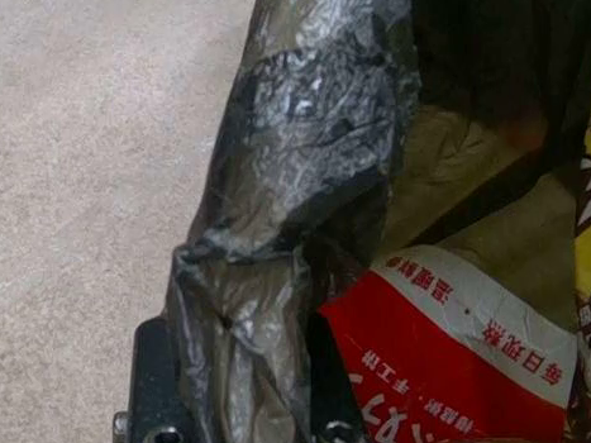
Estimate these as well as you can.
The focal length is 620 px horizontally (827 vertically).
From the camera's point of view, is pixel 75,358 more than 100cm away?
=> no
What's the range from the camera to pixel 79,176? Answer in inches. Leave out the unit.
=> 30.3
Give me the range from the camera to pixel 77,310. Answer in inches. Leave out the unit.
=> 24.7
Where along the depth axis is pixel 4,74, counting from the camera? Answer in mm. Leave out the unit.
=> 918
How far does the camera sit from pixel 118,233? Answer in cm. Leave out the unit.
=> 70.6
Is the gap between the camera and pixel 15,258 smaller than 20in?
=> no
